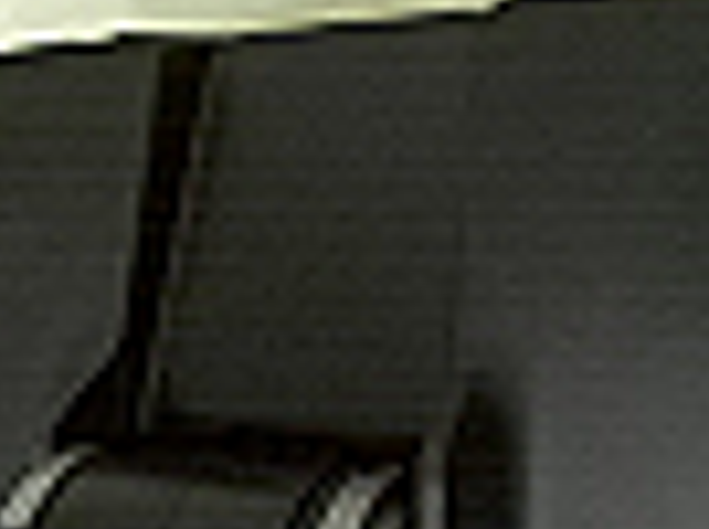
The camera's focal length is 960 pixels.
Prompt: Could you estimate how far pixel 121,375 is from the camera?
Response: I'd say 526mm.

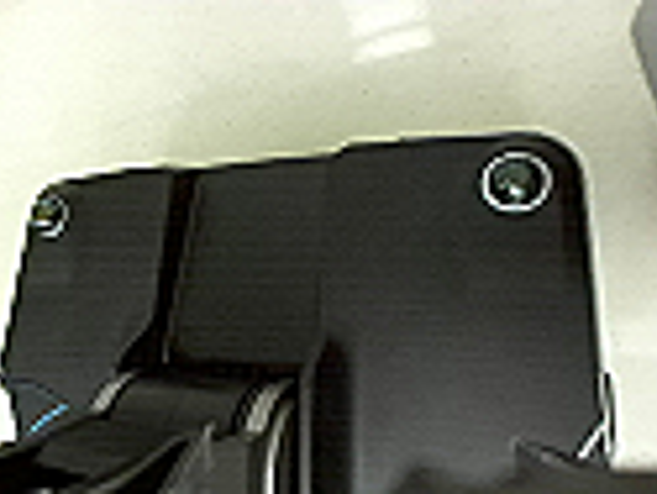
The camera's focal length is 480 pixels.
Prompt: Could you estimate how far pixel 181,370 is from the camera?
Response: I'd say 465mm.

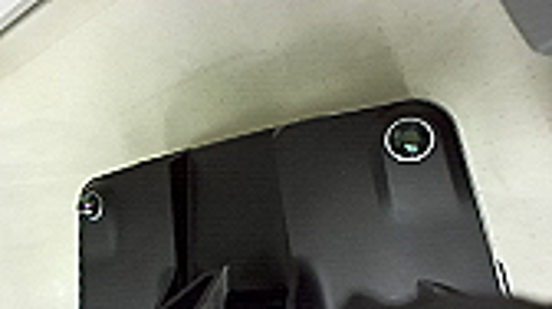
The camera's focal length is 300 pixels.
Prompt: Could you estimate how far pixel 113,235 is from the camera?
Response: I'd say 518mm.

